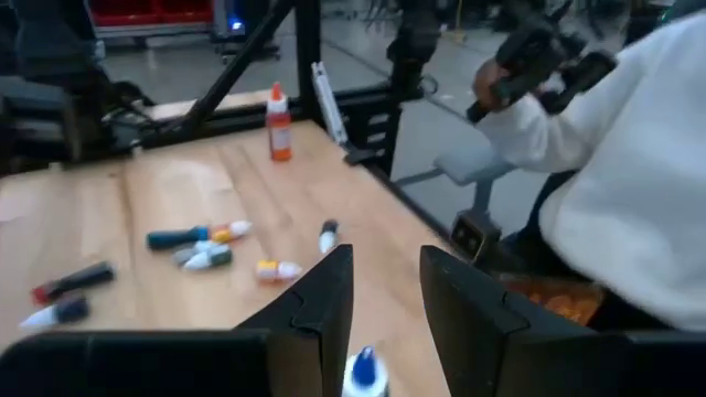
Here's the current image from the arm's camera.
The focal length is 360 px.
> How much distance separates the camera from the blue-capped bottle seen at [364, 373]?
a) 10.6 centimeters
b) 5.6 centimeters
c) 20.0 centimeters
c
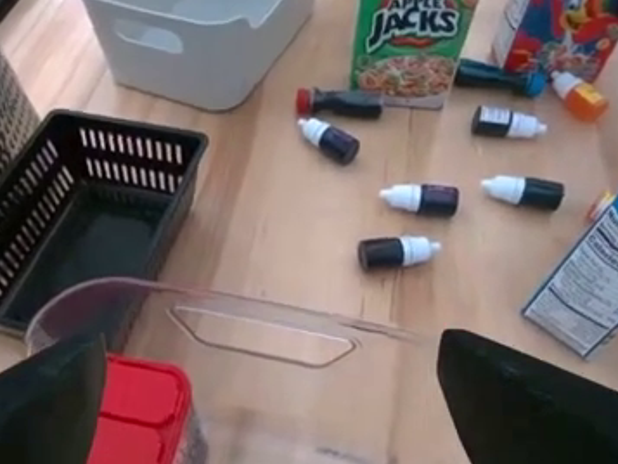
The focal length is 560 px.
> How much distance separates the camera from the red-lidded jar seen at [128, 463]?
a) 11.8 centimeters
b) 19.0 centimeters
b
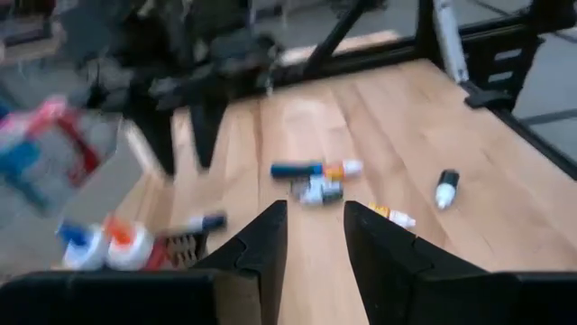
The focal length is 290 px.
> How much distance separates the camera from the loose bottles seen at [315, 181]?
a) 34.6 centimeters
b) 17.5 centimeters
a
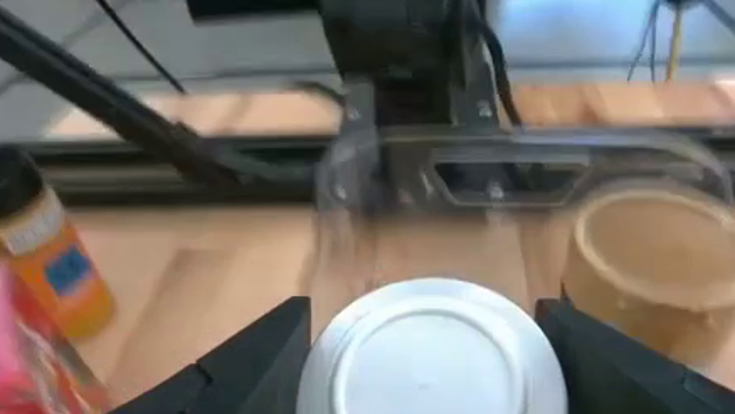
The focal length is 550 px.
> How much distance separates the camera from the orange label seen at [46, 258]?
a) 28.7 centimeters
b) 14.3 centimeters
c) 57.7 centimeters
a
